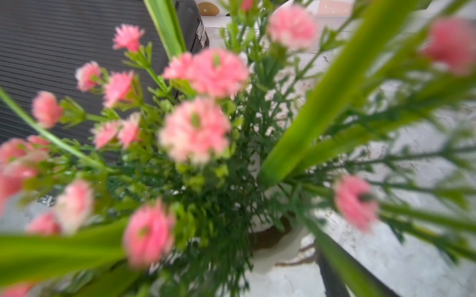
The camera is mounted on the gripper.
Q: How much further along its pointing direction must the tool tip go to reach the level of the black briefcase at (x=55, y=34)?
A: 0.147 metres
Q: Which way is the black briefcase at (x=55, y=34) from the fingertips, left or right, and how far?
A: 0.195 metres left
